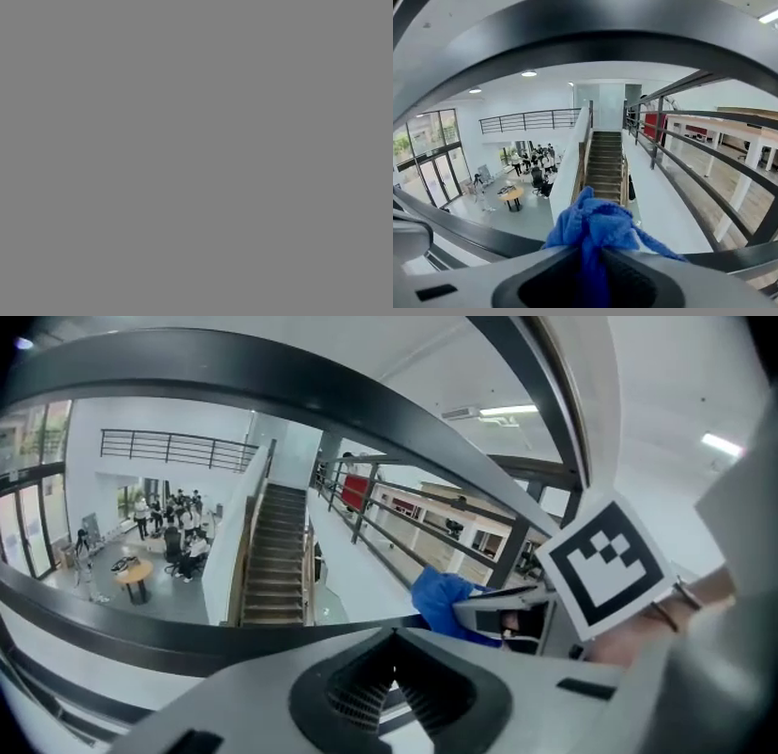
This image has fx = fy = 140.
What's the spatial distance between the surface at [642, 173] and the surface at [540, 198]?
534 centimeters
Judging by depth only, is the surface at [577, 150] nearer to the viewer than the surface at [540, 198]? True or false?
true
Tell me how far into the scene the surface at [512, 81] sits, measured from the camera.
619 centimeters
